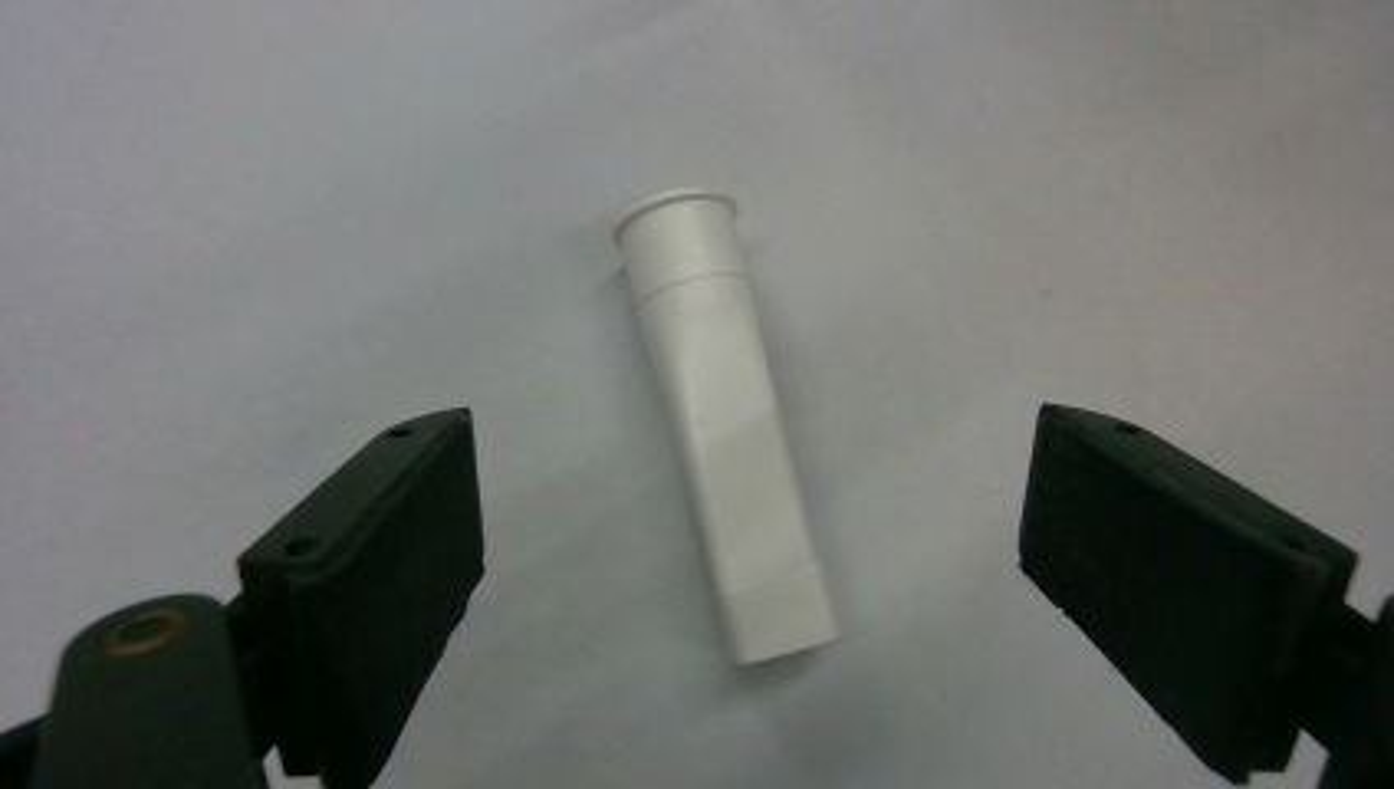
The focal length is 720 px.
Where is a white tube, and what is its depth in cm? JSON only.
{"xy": [675, 235], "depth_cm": 14.0}
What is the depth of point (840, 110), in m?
0.18
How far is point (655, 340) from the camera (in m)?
0.14
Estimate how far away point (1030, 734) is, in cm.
14.4
